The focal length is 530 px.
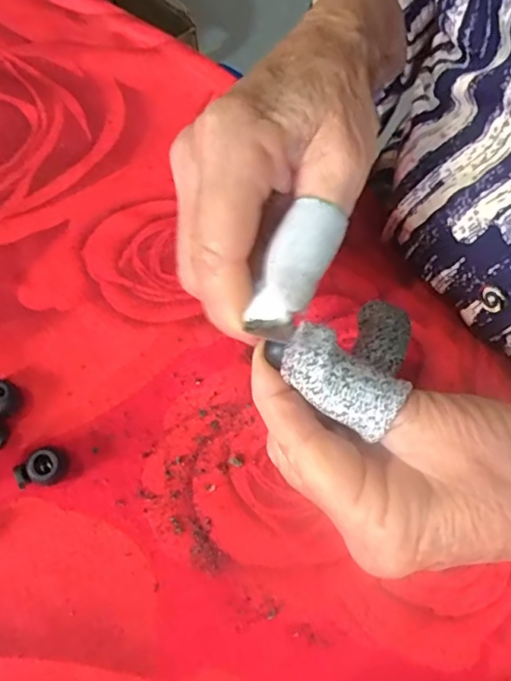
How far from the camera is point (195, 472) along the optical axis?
22.0 cm

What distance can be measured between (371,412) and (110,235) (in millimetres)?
164

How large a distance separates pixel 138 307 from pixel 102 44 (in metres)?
0.18

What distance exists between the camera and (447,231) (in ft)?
0.72

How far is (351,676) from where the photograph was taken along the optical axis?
182 mm

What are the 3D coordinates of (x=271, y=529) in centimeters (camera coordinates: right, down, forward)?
(0.7, 7.6, 20.9)

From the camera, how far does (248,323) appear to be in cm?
18.6

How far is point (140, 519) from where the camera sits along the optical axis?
21.0cm

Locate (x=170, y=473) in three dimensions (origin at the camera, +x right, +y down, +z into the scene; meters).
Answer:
(-0.035, 0.056, 0.219)

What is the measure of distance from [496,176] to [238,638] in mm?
197

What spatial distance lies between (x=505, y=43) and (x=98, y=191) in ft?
0.63

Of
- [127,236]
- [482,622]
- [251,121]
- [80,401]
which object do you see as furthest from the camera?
[127,236]

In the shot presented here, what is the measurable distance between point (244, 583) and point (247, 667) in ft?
0.09

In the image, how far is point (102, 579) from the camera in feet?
0.65

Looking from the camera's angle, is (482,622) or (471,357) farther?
(471,357)

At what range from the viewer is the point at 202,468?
8.69 inches

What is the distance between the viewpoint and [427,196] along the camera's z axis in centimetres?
22.9

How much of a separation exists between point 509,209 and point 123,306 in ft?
0.55

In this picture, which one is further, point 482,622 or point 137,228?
point 137,228

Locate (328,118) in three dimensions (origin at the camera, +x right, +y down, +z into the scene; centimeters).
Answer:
(2.5, -7.5, 18.1)

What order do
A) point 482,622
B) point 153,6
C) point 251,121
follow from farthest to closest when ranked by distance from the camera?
1. point 153,6
2. point 482,622
3. point 251,121

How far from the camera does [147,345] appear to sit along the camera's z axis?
0.784 feet

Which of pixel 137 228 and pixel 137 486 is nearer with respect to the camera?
pixel 137 486
